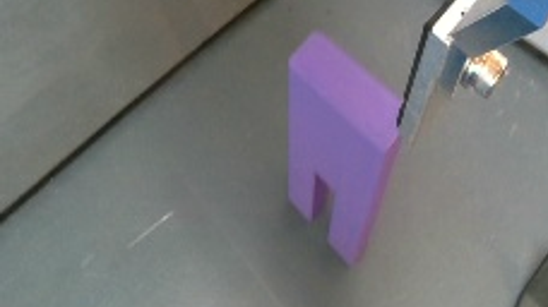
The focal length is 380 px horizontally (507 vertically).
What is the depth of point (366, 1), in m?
0.336
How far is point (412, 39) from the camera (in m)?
0.315
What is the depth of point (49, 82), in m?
0.238
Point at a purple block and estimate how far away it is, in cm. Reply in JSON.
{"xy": [342, 130], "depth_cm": 16.1}
